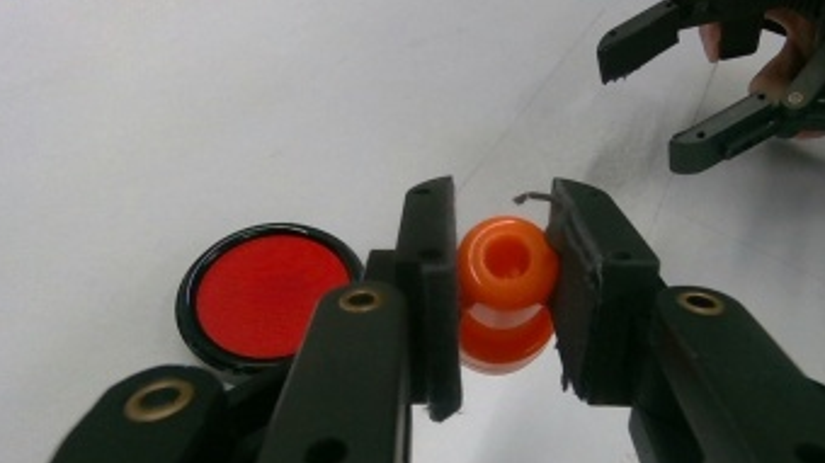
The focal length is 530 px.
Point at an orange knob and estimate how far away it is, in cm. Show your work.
Pixel: (505, 255)
Opposite edges: (508, 219), (508, 372)
Apparent size = 372 − 219 = 153 px
Physical size ≈ 3.2 cm
Depth = focal length × physical size ÷ apparent size = 530 × 3.2 ÷ 153 = 11.1 cm
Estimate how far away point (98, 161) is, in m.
0.237
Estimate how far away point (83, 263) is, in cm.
20.5
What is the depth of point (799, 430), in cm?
5.5
